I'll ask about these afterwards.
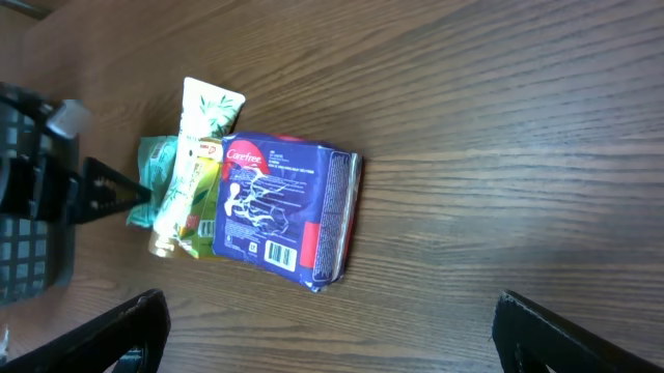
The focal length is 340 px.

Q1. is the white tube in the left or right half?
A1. left

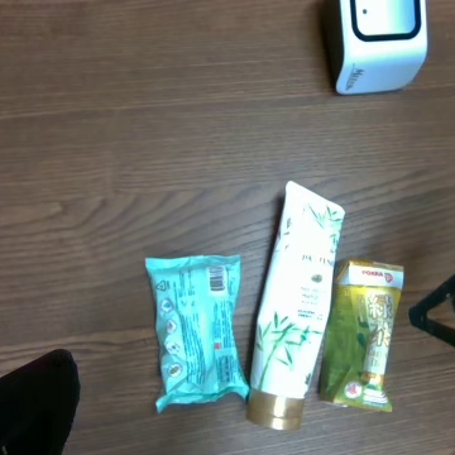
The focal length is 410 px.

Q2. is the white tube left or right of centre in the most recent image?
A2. right

